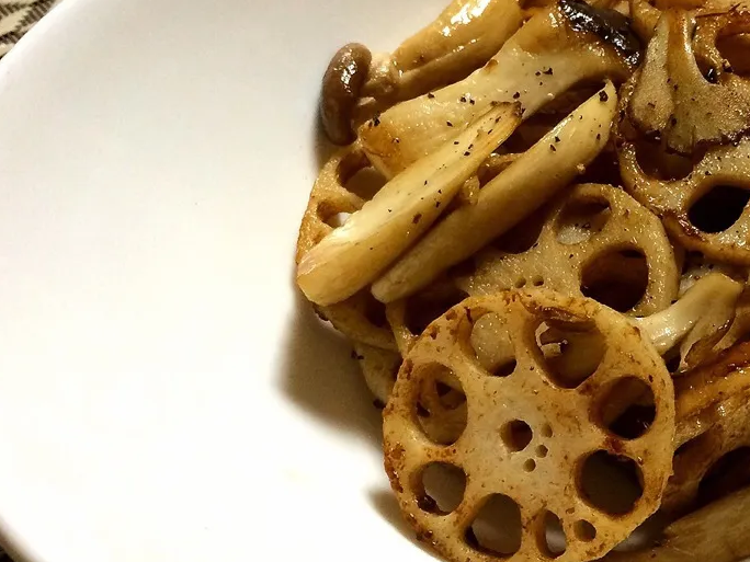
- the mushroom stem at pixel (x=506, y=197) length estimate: 5.7cm
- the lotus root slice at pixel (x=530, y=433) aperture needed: 5.2cm
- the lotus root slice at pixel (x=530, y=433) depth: 29.4cm
